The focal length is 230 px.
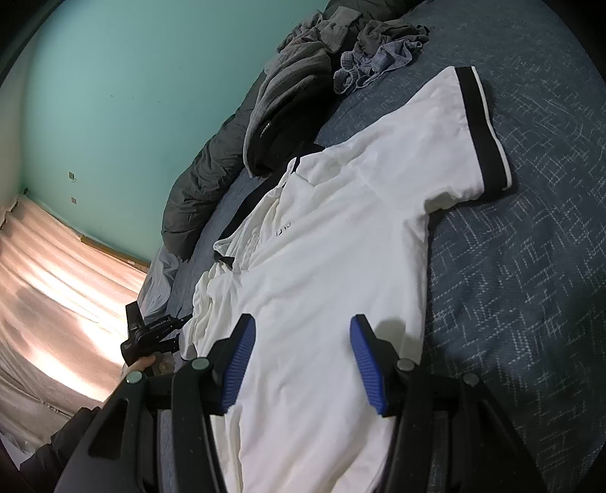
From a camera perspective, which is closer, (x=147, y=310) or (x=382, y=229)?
(x=382, y=229)

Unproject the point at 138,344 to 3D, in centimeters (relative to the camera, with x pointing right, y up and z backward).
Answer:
(-30.8, -15.6, -33.7)

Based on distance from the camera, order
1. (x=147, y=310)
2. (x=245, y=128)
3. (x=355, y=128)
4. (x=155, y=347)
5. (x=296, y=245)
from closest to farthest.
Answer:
(x=296, y=245) < (x=355, y=128) < (x=155, y=347) < (x=245, y=128) < (x=147, y=310)

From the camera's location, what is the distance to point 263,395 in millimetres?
179

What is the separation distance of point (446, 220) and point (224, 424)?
0.943ft

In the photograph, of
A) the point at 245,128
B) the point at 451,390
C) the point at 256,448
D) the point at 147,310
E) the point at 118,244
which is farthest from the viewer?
the point at 118,244

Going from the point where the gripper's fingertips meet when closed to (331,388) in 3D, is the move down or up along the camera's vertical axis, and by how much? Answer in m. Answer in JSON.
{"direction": "down", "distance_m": 0.048}

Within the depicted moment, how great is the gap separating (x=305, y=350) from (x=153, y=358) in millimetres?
351

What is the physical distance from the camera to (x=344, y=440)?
4.25 inches

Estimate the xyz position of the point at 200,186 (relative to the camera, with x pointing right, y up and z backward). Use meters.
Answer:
(-0.411, 0.298, -0.840)

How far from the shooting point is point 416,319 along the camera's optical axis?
113 mm

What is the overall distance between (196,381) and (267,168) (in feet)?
1.458

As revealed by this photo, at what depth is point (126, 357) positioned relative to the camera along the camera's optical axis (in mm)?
324

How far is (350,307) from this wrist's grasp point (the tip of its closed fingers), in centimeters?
4.1

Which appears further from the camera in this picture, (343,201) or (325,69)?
(325,69)

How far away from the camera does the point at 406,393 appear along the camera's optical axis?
0.202ft

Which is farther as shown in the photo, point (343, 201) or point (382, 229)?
point (343, 201)

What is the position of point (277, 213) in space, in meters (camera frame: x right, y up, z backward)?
(-0.030, 0.057, -0.276)

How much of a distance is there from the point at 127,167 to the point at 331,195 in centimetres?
148.9

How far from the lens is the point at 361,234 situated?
0.171 m

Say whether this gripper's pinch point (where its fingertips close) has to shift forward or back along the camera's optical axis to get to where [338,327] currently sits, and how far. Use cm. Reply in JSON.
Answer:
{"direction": "forward", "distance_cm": 2.7}

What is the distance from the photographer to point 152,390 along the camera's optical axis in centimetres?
6.4

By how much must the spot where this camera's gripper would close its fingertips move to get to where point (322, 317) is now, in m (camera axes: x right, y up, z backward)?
(0.013, -0.006, -0.042)

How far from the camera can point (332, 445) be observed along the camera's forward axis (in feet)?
0.361

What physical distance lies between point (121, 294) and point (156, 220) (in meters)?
0.742

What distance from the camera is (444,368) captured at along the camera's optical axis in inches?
3.79

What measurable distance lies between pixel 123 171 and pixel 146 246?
0.706m
